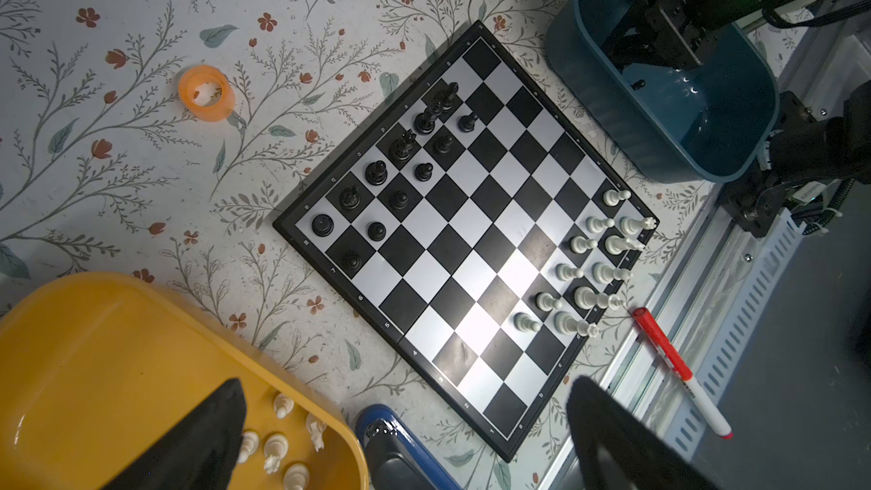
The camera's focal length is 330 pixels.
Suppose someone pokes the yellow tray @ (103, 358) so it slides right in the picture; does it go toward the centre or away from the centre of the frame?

toward the centre

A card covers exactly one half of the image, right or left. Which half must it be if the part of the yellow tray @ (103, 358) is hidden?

left

